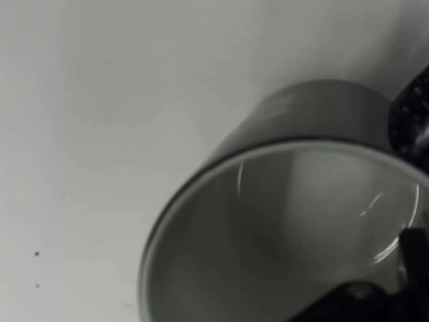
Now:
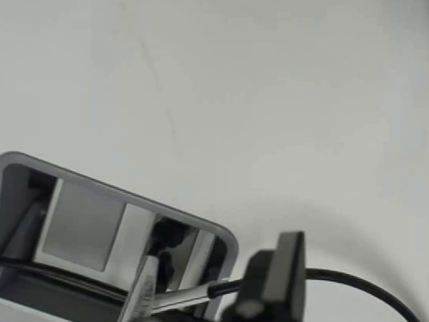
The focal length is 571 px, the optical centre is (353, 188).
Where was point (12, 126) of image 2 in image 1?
out of view
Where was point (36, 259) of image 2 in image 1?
out of view
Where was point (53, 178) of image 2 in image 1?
out of view
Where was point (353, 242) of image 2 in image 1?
out of view
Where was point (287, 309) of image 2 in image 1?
on the gripper
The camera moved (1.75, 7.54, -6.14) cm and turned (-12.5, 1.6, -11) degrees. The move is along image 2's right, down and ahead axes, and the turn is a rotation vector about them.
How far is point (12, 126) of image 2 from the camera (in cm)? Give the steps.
Same point in image 1: out of view, so can't triangulate
Depth ≈ 34.4 cm
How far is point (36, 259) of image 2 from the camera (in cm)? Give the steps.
Same point in image 1: out of view, so can't triangulate
Depth ≈ 40.2 cm
